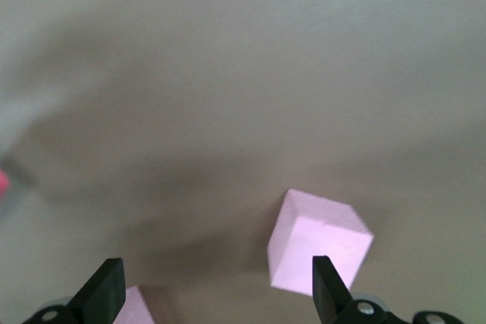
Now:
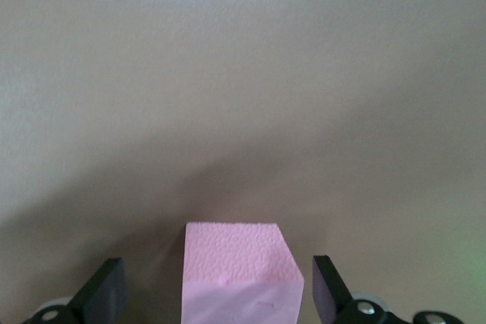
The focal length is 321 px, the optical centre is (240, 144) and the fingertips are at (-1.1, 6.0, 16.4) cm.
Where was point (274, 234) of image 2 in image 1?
[353, 210]
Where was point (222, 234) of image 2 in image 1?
[314, 202]
